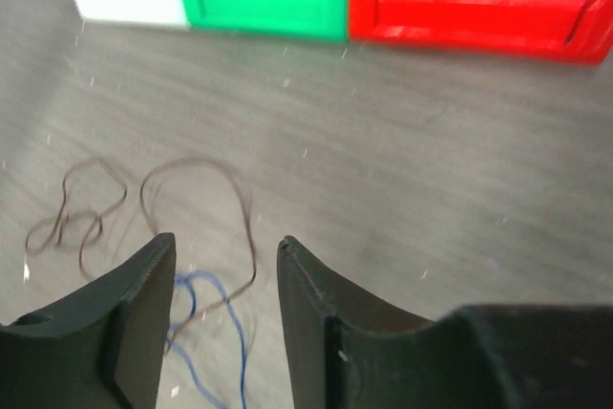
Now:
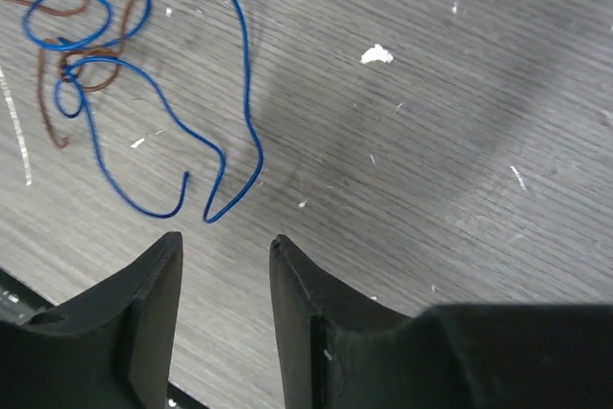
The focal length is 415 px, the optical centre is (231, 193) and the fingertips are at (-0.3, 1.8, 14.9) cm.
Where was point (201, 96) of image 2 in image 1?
[217, 367]
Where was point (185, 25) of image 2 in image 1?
[211, 324]
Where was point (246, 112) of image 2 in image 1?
[241, 384]
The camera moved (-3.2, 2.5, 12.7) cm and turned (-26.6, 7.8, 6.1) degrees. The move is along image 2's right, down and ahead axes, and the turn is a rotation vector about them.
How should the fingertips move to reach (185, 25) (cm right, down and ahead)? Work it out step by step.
Match in image 1: (211, 324)
Lens distortion: small
With the camera's turn undone = (211, 324) rotated by (26.6, -7.8, -6.1) degrees = (158, 132)
Parallax in y = 132 - 25 = 107 px
Pixels from centre = 132 - 193 = -61 px
Depth = (focal length * move down - pixels from centre * move ahead) / parallax = (415 * 2.5 - (-61) * 12.7) / 107 = (1037.5 - (-774.7)) / 107 = 1812.2 / 107 = 16.9 cm
Right of the camera = (x - centre x) * depth / focal length = (185 - 231) * 16.9 / 415 = -1.9 cm
Down from the camera = (y - centre y) * depth / focal length = (25 - 193) * 16.9 / 415 = -6.8 cm
From the fingertips = (right, down, depth) - fingertips = (-1.9, -6.8, 16.9) - (-0.3, 1.8, 14.9) = (-1.6, -8.6, 2.0) cm
Would the fingertips close on that exact spot? no
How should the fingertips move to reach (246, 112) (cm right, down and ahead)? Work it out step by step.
Match in image 1: (241, 384)
Lens distortion: small
With the camera's turn undone = (241, 384) rotated by (26.6, -7.8, -6.1) degrees = (194, 181)
Parallax in y = 181 - 112 = 69 px
Pixels from centre = 181 - 193 = -12 px
Depth = (focal length * move down - pixels from centre * move ahead) / parallax = (415 * 2.5 - (-12) * 12.7) / 69 = (1037.5 - (-152.4)) / 69 = 1189.9 / 69 = 17.2 cm
Right of the camera = (x - centre x) * depth / focal length = (246 - 231) * 17.2 / 415 = 0.6 cm
Down from the camera = (y - centre y) * depth / focal length = (112 - 193) * 17.2 / 415 = -3.4 cm
From the fingertips = (right, down, depth) - fingertips = (0.6, -3.4, 17.2) - (-0.3, 1.8, 14.9) = (0.9, -5.2, 2.3) cm
Would the fingertips close on that exact spot? no
